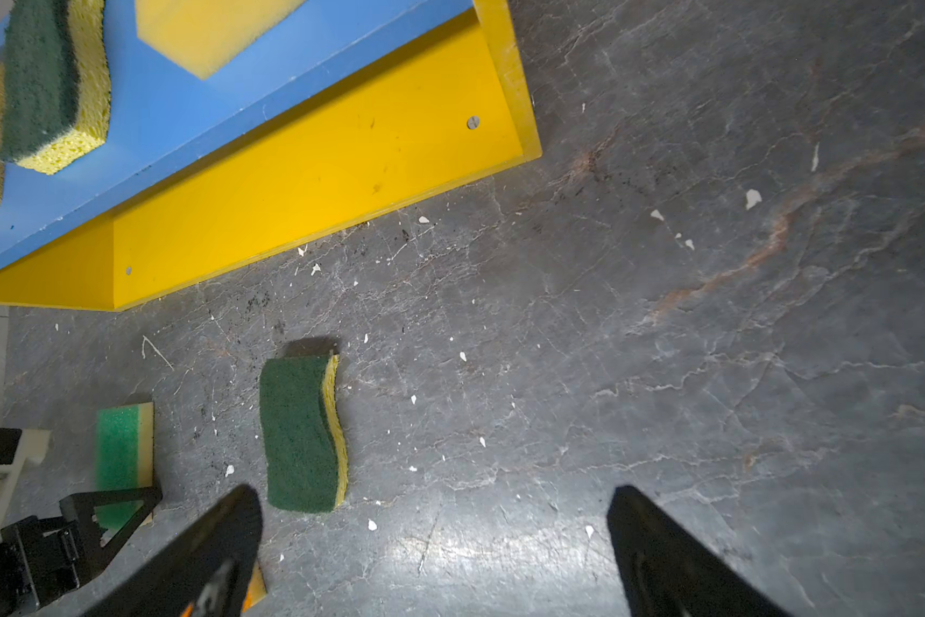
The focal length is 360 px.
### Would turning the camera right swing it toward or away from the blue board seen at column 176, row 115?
Away from

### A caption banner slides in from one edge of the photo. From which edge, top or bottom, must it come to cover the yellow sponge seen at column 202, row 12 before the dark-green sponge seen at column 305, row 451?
Top

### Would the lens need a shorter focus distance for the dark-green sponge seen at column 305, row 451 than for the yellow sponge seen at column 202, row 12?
No

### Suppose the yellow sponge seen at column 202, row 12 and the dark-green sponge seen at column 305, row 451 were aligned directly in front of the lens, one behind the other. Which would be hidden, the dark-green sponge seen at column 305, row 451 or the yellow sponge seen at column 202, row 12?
The dark-green sponge

